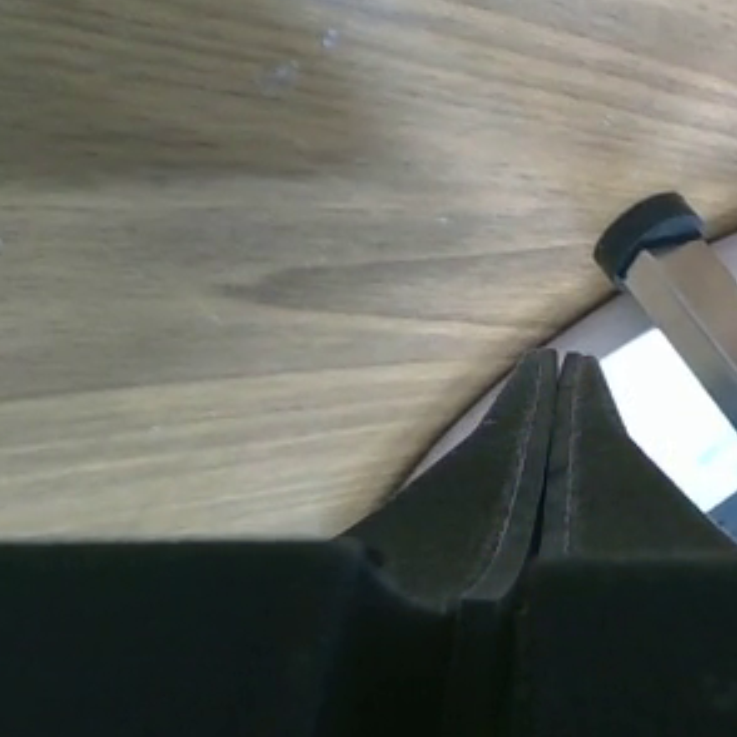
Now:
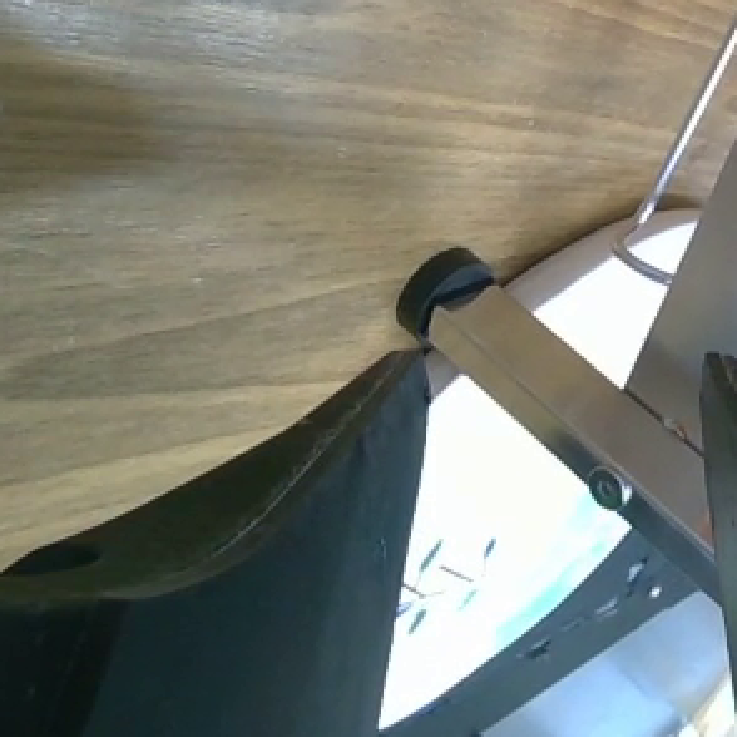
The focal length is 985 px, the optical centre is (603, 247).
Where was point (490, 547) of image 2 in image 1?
hidden
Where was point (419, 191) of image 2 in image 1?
[659, 165]
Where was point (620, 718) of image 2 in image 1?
hidden
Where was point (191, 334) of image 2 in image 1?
[423, 267]
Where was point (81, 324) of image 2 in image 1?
[336, 245]
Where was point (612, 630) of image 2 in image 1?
hidden
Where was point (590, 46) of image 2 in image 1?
out of view
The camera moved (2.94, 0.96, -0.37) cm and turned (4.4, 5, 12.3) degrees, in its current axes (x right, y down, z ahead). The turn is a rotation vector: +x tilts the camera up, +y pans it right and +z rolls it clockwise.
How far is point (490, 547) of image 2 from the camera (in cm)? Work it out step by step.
Same point in image 1: hidden, so can't triangulate
Estimated depth ≈ 30.9 cm
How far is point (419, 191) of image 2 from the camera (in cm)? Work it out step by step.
Same point in image 1: (659, 165)
Lens distortion: small
With the camera's turn undone = (659, 165) rotated by (-4.4, -5, -12.3) degrees = (563, 240)
Shift in x = 563 - 419 = 144 px
Pixels from centre = 563 - 603 = -40 px
Depth = (focal length * move right - pixels from centre * move ahead) / shift = (985 * 2.94 - (-40) * (-0.37)) / 144 = (2895.9 - 14.8) / 144 = 2881.1 / 144 = 20.0 cm
